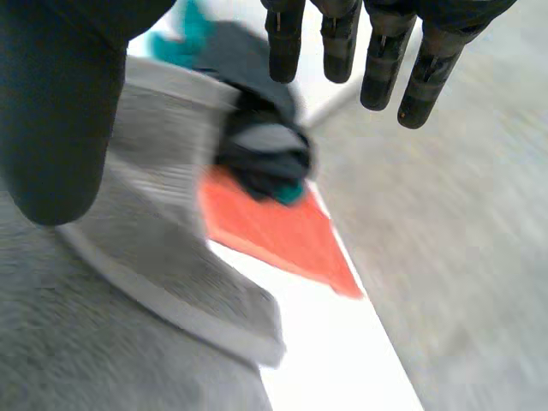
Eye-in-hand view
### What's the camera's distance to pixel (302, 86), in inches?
~31.3in

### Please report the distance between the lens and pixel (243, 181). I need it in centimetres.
~43.6cm

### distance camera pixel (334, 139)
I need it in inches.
~33.4in

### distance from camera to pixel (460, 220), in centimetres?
~60.7cm

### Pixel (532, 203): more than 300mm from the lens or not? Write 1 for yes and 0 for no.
1

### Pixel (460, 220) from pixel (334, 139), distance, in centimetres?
~35.8cm

